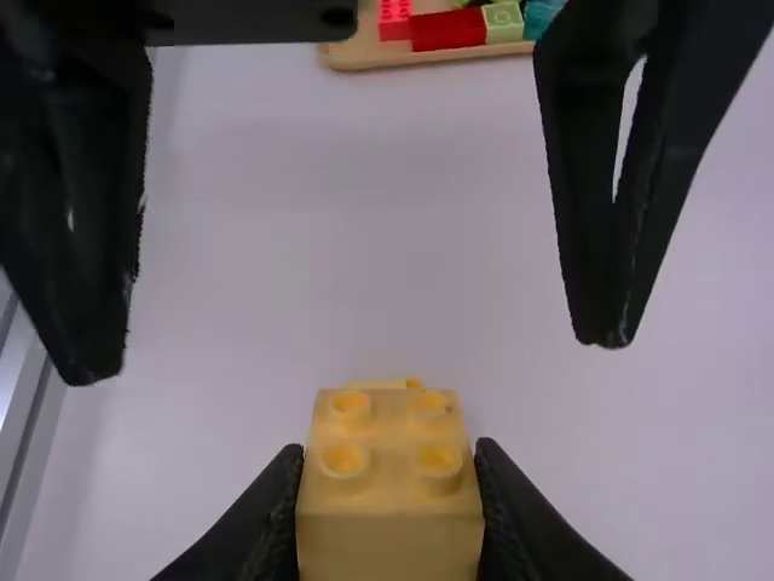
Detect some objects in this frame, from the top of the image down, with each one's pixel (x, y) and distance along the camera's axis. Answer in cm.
- green toy block: [504, 21], 39.4 cm
- red toy block: [465, 27], 39.7 cm

